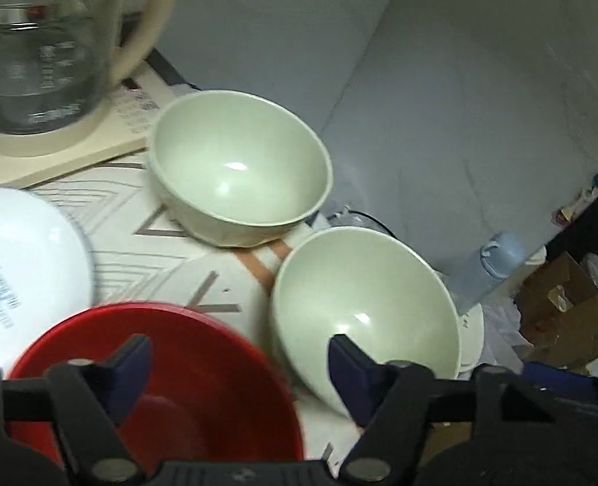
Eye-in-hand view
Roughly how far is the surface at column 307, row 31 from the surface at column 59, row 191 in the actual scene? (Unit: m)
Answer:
Approx. 0.564 m.
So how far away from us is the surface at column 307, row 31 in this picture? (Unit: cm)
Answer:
Approx. 72.1 cm.
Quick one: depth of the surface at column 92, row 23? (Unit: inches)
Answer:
Approx. 10.4 in.
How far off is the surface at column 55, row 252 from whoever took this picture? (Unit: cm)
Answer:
Approx. 28.6 cm.
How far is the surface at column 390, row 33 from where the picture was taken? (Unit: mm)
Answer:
Approx. 845 mm.
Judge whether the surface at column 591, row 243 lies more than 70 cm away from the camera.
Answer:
Yep.
